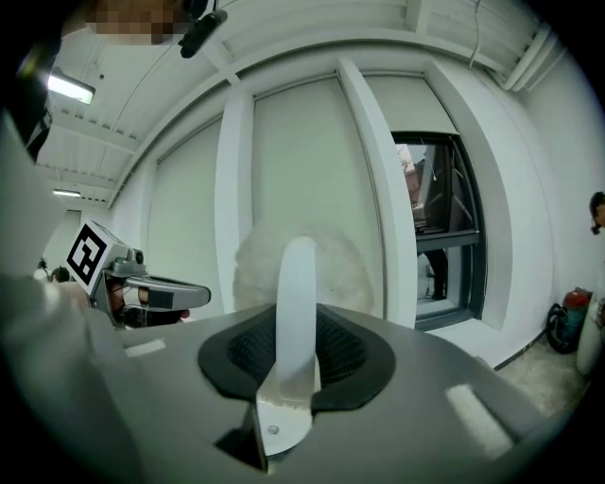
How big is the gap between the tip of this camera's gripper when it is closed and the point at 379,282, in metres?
0.801

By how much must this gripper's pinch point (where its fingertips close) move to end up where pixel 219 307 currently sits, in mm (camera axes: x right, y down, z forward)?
(-674, 531, 894)

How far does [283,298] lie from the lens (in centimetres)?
8.5

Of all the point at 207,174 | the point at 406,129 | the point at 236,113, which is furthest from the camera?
the point at 207,174

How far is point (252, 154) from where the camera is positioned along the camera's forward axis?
978 millimetres

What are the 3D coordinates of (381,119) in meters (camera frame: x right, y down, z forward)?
(0.427, -0.636, 0.584)

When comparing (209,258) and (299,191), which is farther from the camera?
(209,258)

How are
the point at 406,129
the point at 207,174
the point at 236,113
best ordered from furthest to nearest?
the point at 207,174 > the point at 236,113 > the point at 406,129

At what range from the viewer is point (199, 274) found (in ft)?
3.464

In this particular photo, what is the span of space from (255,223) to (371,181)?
784mm

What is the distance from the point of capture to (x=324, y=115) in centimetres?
84.8

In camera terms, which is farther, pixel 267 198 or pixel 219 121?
pixel 219 121

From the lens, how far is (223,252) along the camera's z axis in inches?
33.27

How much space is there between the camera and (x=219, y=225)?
857 mm

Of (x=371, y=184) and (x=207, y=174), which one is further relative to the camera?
(x=207, y=174)

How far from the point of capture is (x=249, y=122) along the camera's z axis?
3.133ft

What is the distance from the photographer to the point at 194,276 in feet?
3.526

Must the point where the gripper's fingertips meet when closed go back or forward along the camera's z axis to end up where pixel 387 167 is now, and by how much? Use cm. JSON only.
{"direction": "forward", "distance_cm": 47.7}

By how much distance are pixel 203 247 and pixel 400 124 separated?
1781 mm

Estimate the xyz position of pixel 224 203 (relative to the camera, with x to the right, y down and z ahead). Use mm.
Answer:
(-513, -215, 852)

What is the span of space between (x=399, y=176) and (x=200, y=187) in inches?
57.98

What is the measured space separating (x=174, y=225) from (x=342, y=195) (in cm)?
160.0

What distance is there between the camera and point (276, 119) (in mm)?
945

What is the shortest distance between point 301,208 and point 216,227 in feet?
1.875

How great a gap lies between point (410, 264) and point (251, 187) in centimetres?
106.5

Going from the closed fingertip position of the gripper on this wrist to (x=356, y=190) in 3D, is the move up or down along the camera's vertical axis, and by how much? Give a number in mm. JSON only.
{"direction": "up", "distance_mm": 325}

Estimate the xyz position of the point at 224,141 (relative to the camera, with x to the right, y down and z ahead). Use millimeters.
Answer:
(-595, -724, 882)
